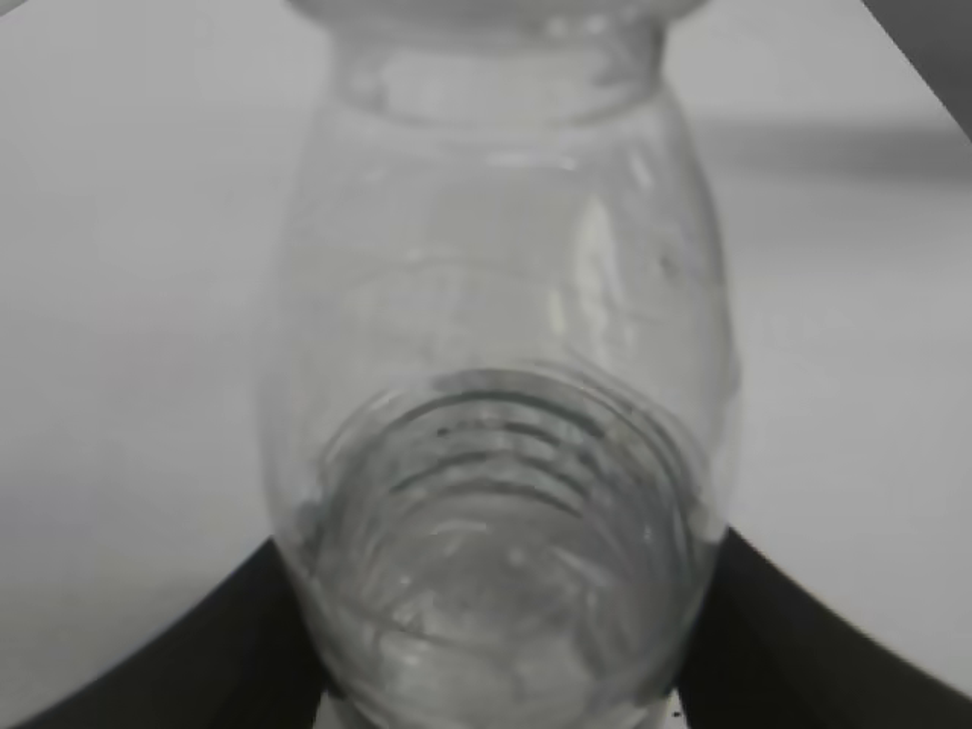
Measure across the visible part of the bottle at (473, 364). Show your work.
True span ≈ 15.7 cm
Opposite edges: (263, 364), (737, 364)
Span in the image = 737 - 263 = 474 px
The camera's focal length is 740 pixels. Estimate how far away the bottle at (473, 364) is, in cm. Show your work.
Distance from the camera = focal length × true span / span in the image = 740 × 15.7 / 474 = 24.5 cm
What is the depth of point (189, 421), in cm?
23.1
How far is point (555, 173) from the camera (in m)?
0.336
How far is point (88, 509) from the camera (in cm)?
20.6
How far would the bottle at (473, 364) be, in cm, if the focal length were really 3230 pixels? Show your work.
Distance from the camera = focal length × true span / span in the image = 3230 × 15.7 / 474 = 107.0 cm
